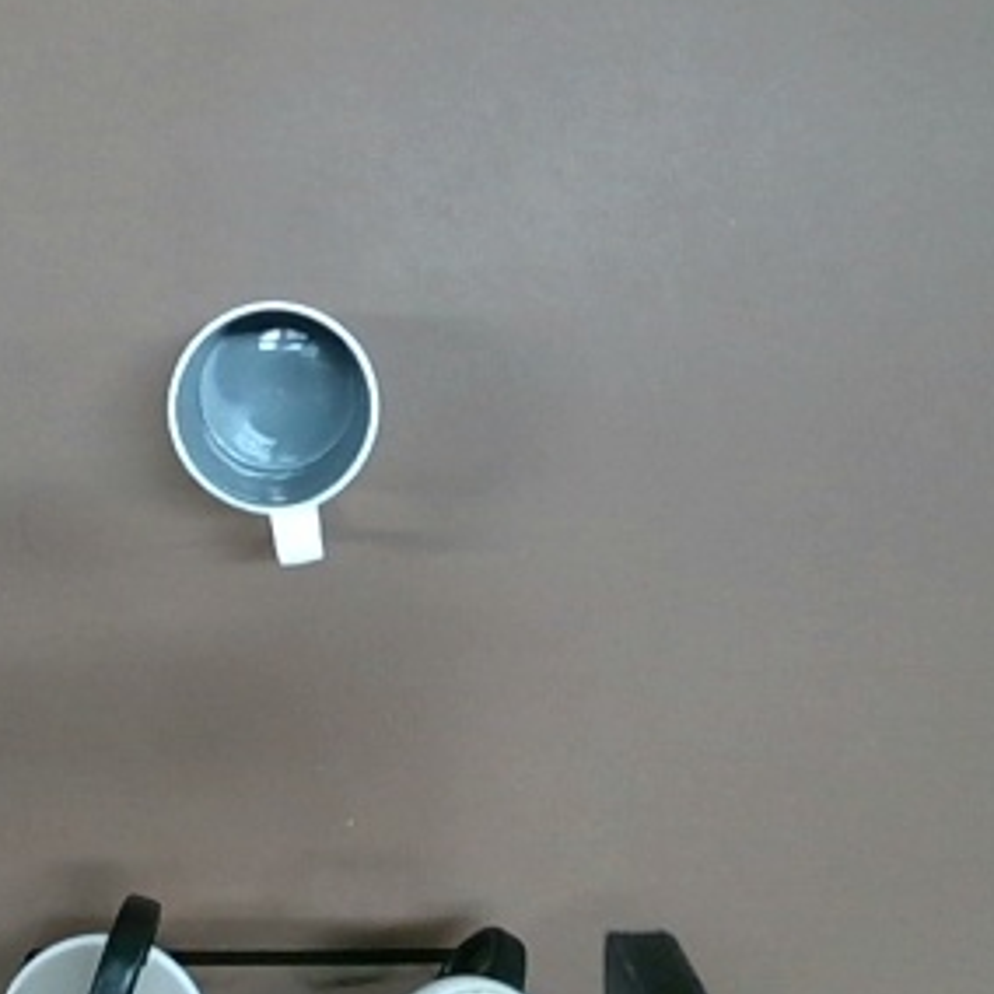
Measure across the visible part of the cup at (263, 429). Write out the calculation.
Physical size ≈ 8.8 cm
Endpoints: (230, 501), (317, 313)
Apparent size = √((317 − 230)² + (501 − 313)²) = 207 px
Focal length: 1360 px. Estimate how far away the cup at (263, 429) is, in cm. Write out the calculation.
Depth = focal length × physical size ÷ apparent size = 1360 × 8.8 ÷ 207 = 57.8 cm
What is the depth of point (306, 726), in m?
0.634
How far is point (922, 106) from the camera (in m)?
0.595
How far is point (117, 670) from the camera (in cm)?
63.3
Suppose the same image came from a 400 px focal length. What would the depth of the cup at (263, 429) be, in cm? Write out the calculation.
Depth = focal length × physical size ÷ apparent size = 400 × 8.8 ÷ 207 = 17.0 cm
